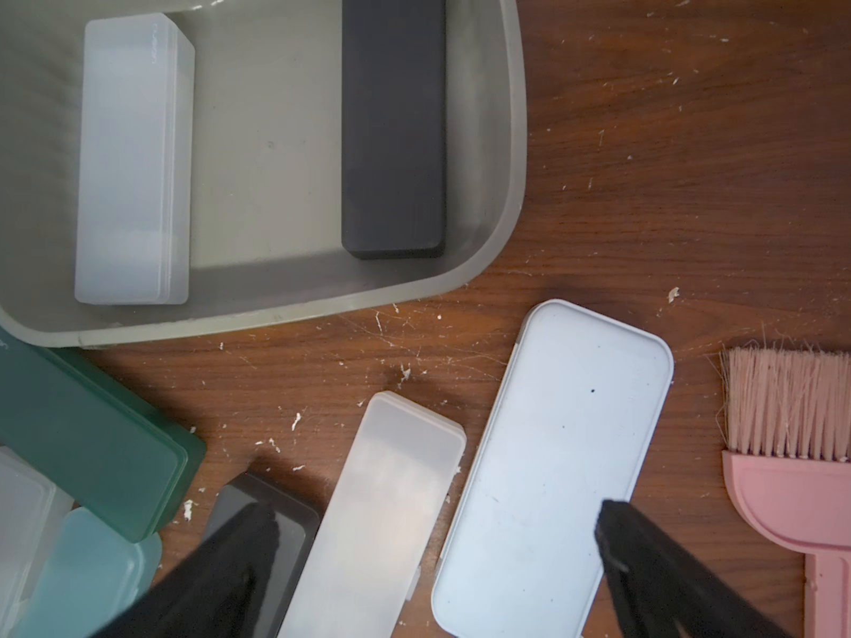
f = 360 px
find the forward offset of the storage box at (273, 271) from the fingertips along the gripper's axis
Approx. 0.193 meters
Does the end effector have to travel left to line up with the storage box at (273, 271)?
Yes
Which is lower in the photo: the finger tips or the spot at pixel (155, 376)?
The finger tips
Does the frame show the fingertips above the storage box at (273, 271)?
No
